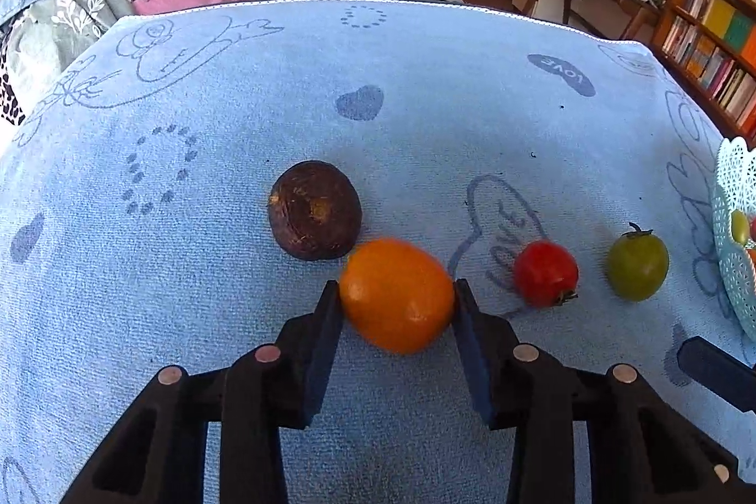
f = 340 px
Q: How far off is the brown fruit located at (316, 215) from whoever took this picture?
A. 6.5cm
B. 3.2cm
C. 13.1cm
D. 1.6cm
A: C.
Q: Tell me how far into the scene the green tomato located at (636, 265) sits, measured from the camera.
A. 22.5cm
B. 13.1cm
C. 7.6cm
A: B.
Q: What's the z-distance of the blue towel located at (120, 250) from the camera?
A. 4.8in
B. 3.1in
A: A.
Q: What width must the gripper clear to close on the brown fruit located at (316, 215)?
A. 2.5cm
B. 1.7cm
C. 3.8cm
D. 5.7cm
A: C.
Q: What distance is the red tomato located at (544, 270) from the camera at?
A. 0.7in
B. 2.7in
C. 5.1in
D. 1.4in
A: C.
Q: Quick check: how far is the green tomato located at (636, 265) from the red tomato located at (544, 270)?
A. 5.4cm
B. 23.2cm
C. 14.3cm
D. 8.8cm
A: A.
